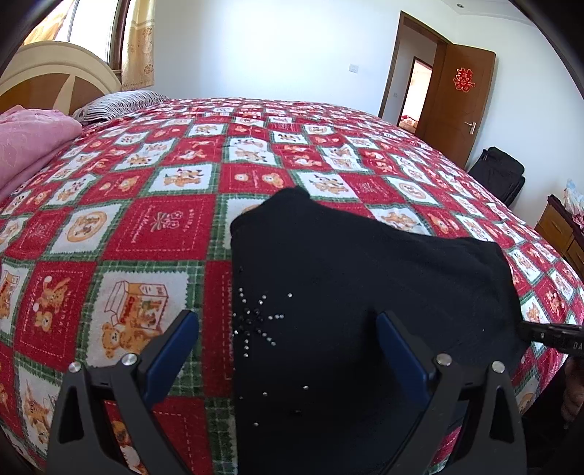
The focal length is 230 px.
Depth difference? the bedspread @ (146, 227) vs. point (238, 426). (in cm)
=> 8.7 cm
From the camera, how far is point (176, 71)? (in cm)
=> 131.4 cm
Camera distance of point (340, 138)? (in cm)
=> 46.7 cm
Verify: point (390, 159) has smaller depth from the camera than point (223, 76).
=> yes
